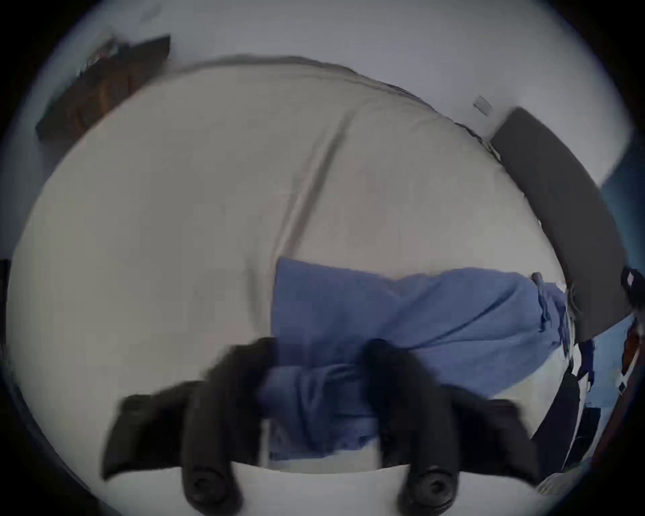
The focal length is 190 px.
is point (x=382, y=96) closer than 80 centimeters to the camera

Yes

